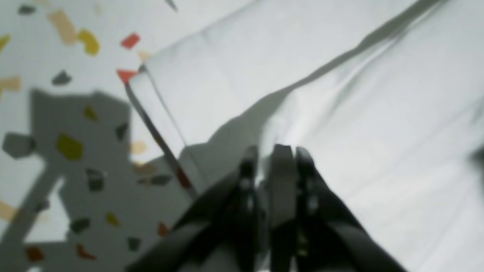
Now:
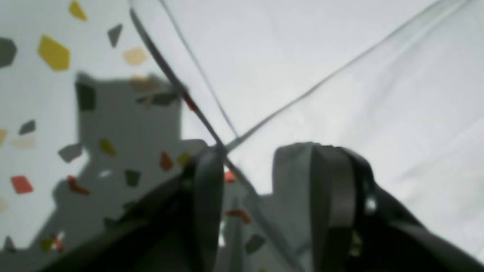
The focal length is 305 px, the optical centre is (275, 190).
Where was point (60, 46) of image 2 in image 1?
[75, 141]
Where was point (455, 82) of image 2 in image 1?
[386, 161]
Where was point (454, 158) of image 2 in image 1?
[388, 217]
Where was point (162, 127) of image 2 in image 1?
[159, 202]
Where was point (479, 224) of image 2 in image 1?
[410, 266]
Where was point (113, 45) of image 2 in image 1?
[120, 140]
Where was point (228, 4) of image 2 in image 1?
[213, 107]
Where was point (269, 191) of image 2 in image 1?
hidden
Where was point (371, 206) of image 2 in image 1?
on the gripper
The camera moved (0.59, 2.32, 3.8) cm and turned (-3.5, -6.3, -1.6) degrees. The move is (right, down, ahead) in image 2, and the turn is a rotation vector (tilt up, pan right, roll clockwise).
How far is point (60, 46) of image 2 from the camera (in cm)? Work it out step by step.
Same point in image 1: (75, 141)
Lens distortion: small
Without the rotation = (75, 141) rotated by (3.5, 6.3, 1.6) degrees = (119, 120)
Parallax in y = 120 - 46 = 74 px
Pixels from centre = 120 - 190 = -70 px
Depth = (focal length * move down - pixels from centre * move ahead) / parallax = (305 * 2.32 - (-70) * 3.8) / 74 = (707.6 - (-266)) / 74 = 973.6 / 74 = 13.2 cm
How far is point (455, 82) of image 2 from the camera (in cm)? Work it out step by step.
Same point in image 1: (386, 161)
Lens distortion: small
Without the rotation = (386, 161) rotated by (3.5, 6.3, 1.6) degrees = (428, 144)
Parallax in y = 144 - 82 = 62 px
Pixels from centre = 144 - 190 = -46 px
Depth = (focal length * move down - pixels from centre * move ahead) / parallax = (305 * 2.32 - (-46) * 3.8) / 62 = (707.6 - (-174.8)) / 62 = 882.4 / 62 = 14.2 cm
